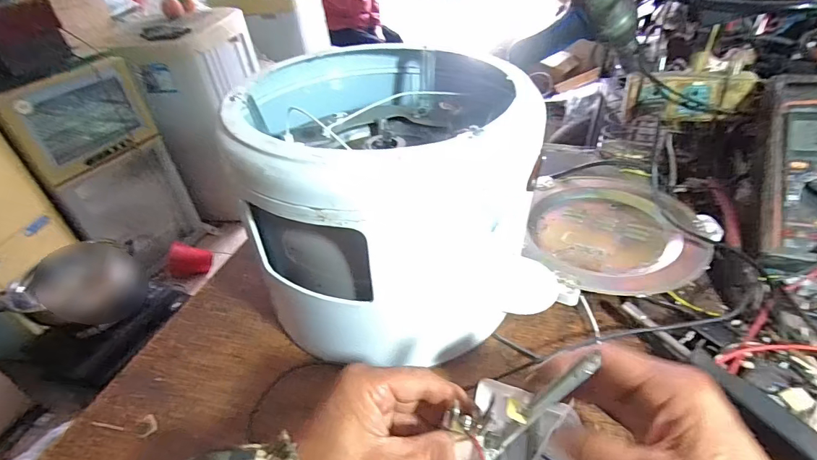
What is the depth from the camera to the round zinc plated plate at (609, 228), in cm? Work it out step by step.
Opposite edges: (527, 223), (713, 255)
Actual size across the line of sight ≈ 21.9 cm
Size in pixels = √((713 - 527)² + (255 - 223)²) = 189 px
Focal length ≈ 410 px
Distance = focal length × actual size / size in pixels = 410 × 21.9 / 189 = 47.5 cm
